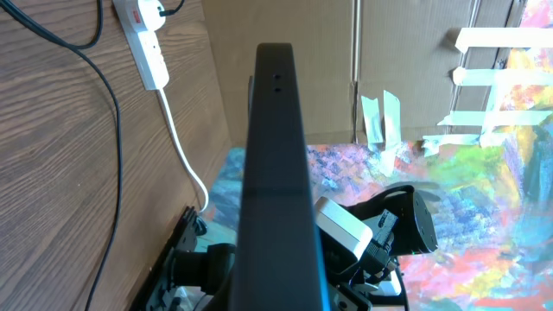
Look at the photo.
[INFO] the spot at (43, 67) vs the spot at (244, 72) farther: spot at (244, 72)
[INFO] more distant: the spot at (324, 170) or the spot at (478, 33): spot at (324, 170)
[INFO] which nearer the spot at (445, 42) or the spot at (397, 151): spot at (445, 42)
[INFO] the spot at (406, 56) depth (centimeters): 82.2
